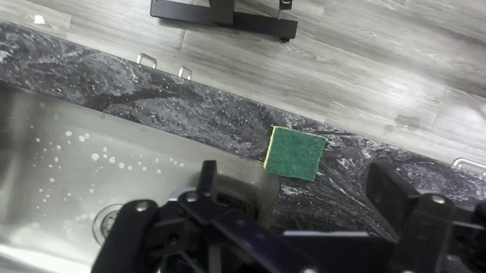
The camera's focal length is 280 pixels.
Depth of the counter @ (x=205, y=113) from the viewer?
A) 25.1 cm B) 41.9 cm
B) 41.9 cm
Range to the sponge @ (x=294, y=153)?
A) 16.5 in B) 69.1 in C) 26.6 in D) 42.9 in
A) 16.5 in
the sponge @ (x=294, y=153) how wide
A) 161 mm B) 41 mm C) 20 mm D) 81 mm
D) 81 mm
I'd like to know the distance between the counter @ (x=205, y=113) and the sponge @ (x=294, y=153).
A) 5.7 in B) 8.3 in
A) 5.7 in
